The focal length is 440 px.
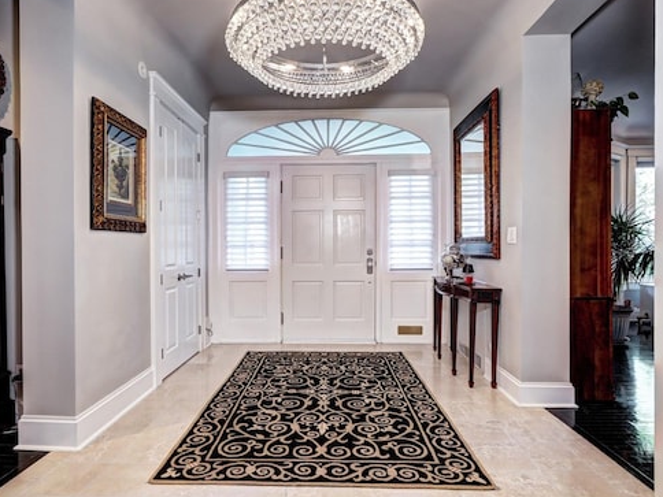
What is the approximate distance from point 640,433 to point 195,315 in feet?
12.3

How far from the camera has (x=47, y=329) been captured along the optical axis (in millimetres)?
2490

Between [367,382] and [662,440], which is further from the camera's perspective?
[367,382]

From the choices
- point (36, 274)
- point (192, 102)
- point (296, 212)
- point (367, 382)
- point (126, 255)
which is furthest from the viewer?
point (296, 212)

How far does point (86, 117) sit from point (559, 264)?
3205 mm

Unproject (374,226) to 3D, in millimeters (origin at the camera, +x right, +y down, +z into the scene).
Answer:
(501, -258, 5086)

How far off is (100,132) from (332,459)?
231 centimetres

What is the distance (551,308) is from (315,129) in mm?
3218

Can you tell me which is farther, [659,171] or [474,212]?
[474,212]

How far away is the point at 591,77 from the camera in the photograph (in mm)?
4253

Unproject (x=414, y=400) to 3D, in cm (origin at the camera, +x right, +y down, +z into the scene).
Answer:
(60, 109, 320)

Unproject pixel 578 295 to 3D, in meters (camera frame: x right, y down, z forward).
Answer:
(1.78, 0.33, 3.17)

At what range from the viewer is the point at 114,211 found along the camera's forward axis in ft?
9.33

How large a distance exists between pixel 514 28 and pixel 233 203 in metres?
3.34

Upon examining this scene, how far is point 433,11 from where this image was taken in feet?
10.5

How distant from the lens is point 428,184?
5051 mm

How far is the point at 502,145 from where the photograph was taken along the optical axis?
11.2 ft

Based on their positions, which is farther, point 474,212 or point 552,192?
point 474,212

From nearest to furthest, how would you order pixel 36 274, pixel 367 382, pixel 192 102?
pixel 36 274, pixel 367 382, pixel 192 102

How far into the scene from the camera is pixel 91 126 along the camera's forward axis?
259 cm

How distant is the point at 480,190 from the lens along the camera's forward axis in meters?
3.94

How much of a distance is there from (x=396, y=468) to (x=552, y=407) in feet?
4.80

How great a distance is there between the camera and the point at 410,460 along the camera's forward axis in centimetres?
232
